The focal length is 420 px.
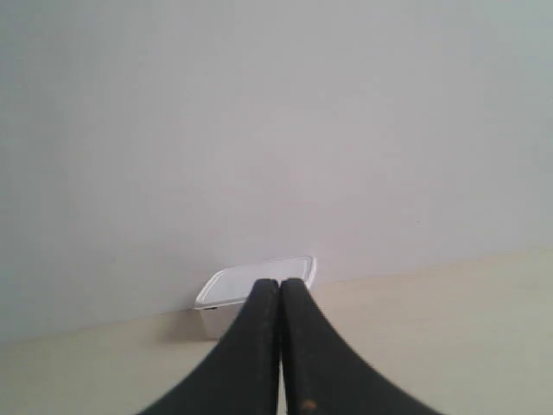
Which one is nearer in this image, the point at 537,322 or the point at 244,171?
the point at 537,322

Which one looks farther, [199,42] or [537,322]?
[199,42]

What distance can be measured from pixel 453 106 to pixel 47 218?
743mm

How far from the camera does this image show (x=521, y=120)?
667 millimetres

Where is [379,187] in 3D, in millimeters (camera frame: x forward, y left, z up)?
(728, -179, 6)

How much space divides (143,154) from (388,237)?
1.499 ft

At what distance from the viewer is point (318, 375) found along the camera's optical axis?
71mm

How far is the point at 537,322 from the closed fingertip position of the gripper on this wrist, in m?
0.528

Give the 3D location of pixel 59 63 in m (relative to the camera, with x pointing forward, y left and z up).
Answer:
(0.726, 0.365, 0.215)

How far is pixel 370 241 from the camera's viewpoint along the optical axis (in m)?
0.755

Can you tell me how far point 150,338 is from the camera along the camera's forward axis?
748 mm

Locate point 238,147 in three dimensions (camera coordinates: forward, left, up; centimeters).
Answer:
(73.8, 6.4, 7.5)

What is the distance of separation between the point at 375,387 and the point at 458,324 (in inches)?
21.97

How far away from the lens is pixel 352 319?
638mm

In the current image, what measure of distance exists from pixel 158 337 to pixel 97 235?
225 millimetres

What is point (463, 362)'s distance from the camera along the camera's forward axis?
1.595 feet

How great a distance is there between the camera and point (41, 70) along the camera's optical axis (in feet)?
2.401

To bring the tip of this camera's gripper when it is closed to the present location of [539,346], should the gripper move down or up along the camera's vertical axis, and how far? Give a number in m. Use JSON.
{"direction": "down", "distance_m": 0.140}

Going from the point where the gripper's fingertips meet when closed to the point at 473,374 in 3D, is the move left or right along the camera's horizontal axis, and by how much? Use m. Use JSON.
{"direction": "right", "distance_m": 0.213}

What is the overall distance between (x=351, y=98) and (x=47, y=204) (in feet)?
1.914

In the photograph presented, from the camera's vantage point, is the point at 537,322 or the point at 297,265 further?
the point at 297,265

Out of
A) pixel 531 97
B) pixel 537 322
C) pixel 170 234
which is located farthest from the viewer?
pixel 170 234

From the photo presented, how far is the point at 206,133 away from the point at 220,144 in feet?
0.100

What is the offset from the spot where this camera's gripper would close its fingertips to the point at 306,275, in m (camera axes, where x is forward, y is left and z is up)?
(0.556, -0.048, -0.101)

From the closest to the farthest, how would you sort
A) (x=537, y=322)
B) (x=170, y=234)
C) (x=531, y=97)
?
(x=537, y=322)
(x=531, y=97)
(x=170, y=234)

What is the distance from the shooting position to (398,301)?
0.654 metres

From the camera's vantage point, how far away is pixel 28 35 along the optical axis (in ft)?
2.357
